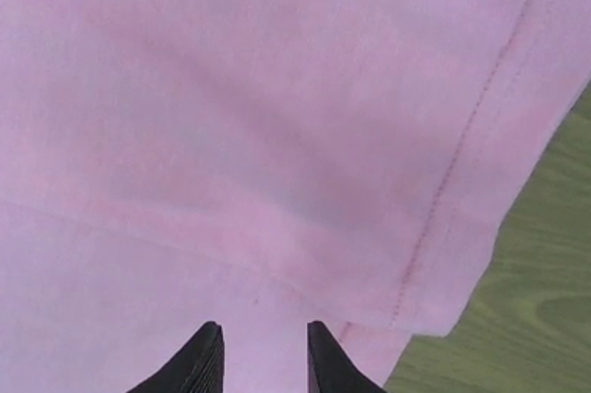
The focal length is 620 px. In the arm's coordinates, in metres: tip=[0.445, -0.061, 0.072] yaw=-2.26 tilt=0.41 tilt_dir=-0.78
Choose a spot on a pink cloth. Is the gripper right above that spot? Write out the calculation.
Pink cloth: pixel (100, 117)
Going straight down, the gripper lands at: (263, 247)
Offset right in the image ≈ -0.045 m
Offset up in the image ≈ 0.042 m
Image right, in the arm's axes = (cos(yaw), sin(yaw)) = (cos(-2.26), sin(-2.26)) = (-0.636, -0.772)
Image up, in the arm's axes = (-sin(yaw), cos(yaw)) = (0.772, -0.636)
Move = offset right × image right + offset up × image up = -0.045 × (-0.636, -0.772) + 0.042 × (0.772, -0.636) = (0.061, 0.008) m
Goal = tip + move = (0.445, -0.061) + (0.061, 0.008) = (0.506, -0.053) m
Distance to move = √(0.061² + 0.008²) = 0.062 m
Lined up (within 0.02 m)? 0.062 ≥ 0.02, so no
